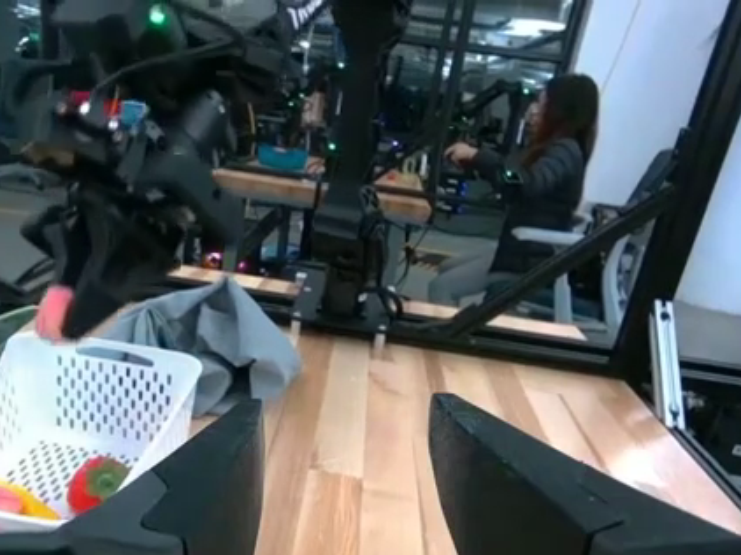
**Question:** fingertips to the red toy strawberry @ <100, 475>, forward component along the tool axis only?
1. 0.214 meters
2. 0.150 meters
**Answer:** 1

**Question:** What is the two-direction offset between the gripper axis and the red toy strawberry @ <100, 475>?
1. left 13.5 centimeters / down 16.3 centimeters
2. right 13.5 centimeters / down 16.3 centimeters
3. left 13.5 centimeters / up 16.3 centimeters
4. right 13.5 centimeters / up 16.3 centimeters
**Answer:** 1

